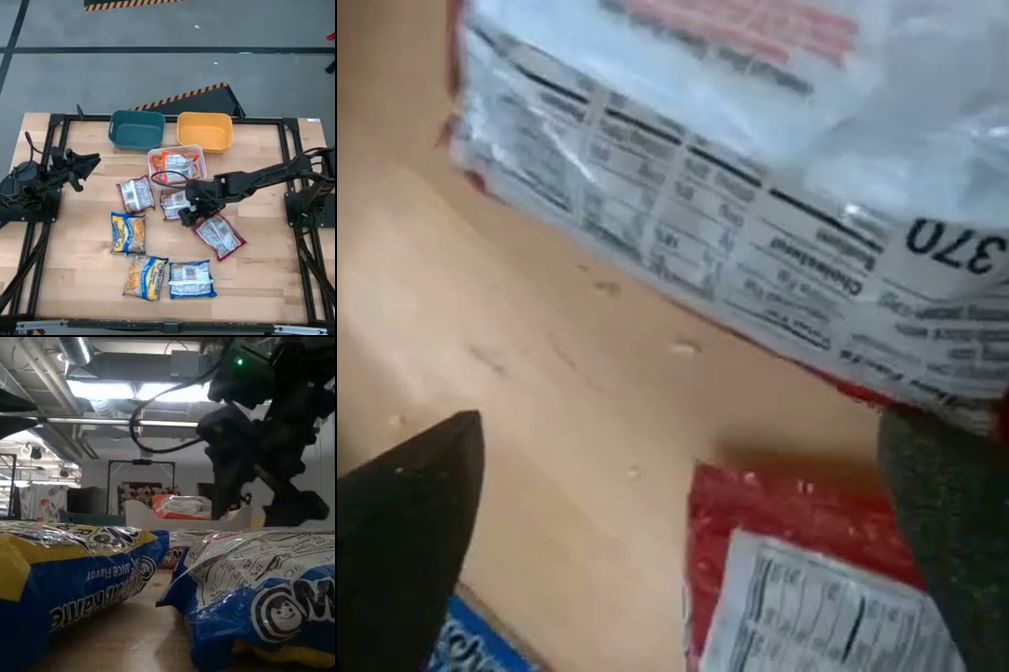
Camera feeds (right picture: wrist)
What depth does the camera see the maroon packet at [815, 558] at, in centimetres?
12.9 centimetres.
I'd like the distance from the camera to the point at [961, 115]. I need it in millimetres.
It's 84 millimetres away.
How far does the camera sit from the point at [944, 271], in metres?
It's roughly 0.096 metres from the lens.
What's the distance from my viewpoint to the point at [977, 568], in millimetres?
Roughly 85 millimetres from the viewpoint.
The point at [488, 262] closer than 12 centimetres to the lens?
No.
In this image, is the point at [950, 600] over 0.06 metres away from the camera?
Yes.
